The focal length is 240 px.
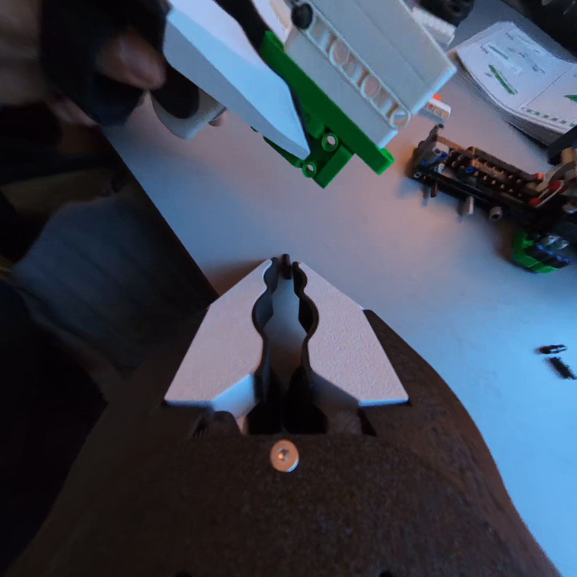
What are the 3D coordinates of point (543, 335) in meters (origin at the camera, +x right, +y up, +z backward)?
(0.185, -0.034, -0.175)

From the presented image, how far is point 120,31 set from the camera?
0.279 ft

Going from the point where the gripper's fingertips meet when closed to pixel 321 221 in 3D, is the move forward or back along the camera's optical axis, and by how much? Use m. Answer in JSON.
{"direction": "forward", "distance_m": 0.020}

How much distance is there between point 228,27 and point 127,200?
0.812ft

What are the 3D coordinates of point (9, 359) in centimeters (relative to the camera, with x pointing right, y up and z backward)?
(-16.3, -4.1, -14.2)

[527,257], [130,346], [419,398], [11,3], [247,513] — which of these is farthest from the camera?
[130,346]

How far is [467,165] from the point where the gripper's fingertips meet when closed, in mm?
169

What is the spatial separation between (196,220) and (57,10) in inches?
3.57

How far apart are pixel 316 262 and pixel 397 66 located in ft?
0.325

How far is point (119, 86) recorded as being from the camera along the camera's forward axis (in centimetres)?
10.6

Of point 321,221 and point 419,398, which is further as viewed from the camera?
point 321,221

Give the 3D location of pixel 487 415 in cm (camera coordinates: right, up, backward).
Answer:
(12.2, -7.8, -14.8)

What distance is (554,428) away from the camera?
153 mm

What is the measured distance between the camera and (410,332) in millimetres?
157

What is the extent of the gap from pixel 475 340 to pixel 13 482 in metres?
0.266

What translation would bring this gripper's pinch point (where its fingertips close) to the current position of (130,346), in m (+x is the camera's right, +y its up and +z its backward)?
(-0.148, -0.070, -0.076)

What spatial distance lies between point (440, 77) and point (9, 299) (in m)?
0.276

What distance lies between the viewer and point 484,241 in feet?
0.639

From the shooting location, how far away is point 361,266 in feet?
0.546

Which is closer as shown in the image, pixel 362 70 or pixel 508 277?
pixel 362 70

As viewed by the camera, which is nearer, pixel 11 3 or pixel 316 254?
pixel 11 3

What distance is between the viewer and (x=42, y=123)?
168 millimetres

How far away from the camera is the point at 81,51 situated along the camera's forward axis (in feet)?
0.278

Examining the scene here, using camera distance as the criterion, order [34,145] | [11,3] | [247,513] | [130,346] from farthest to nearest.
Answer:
1. [130,346]
2. [34,145]
3. [11,3]
4. [247,513]

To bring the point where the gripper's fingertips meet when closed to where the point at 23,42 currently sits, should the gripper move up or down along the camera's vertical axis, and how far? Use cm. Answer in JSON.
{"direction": "up", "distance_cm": 8.5}

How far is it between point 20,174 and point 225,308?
0.207m

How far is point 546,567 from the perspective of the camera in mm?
40
